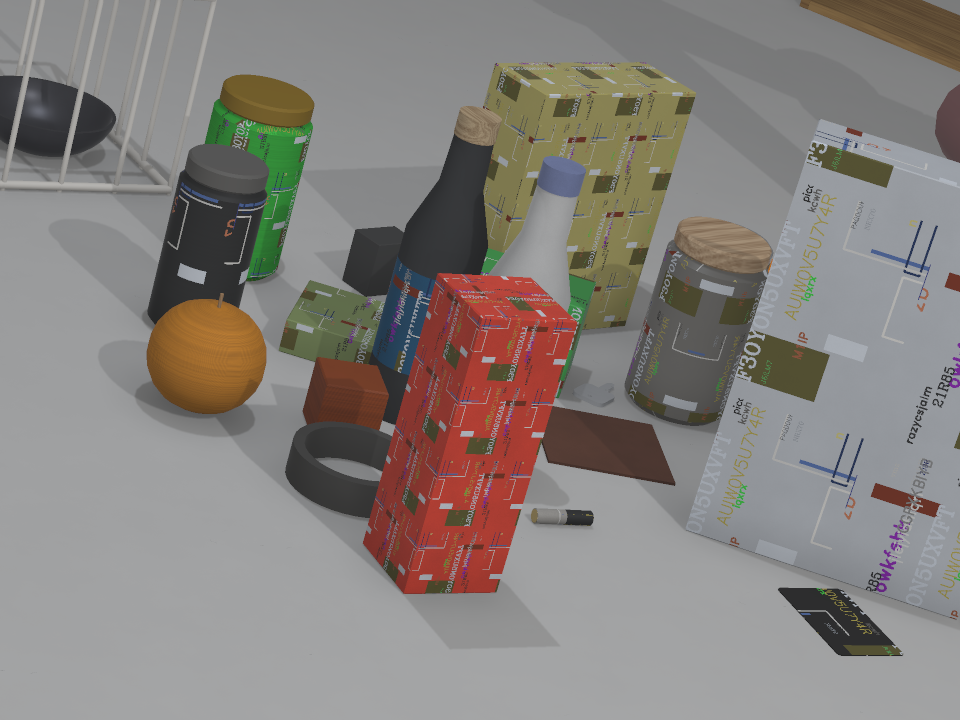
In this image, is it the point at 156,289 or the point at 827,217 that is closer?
the point at 827,217

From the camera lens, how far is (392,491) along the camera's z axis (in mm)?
1867

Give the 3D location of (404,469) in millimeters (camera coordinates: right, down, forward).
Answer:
(-48, 70, 1855)

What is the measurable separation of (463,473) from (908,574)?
375 mm

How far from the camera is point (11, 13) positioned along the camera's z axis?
2682 mm

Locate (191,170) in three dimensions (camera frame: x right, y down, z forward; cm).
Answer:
(-20.5, -13.5, 207.7)

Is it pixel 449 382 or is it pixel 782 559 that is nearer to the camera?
pixel 449 382

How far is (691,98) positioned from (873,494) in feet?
1.39

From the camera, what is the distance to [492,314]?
1.78 meters

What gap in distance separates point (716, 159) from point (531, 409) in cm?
105.3

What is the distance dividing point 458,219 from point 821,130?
0.26 meters

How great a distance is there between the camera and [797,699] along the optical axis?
6.109 feet

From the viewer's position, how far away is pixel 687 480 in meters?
2.13

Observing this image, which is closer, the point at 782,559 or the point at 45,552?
the point at 45,552

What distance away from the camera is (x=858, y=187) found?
6.360 feet

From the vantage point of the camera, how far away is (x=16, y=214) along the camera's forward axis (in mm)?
2252

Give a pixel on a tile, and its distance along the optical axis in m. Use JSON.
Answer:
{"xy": [605, 445], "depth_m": 2.140}

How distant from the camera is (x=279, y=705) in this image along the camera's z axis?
1.69 metres
